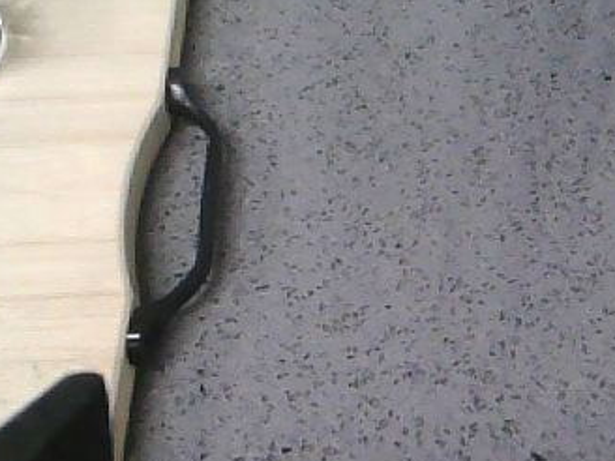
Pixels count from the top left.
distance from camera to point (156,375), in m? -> 0.293
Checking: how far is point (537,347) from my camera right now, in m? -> 0.285
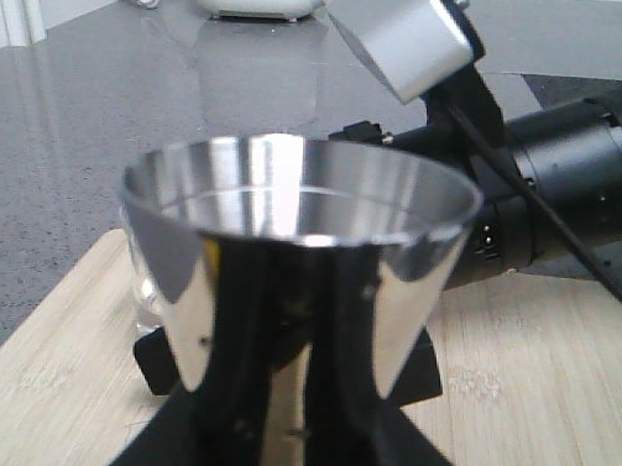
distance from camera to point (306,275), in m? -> 0.062
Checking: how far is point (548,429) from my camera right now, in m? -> 0.220
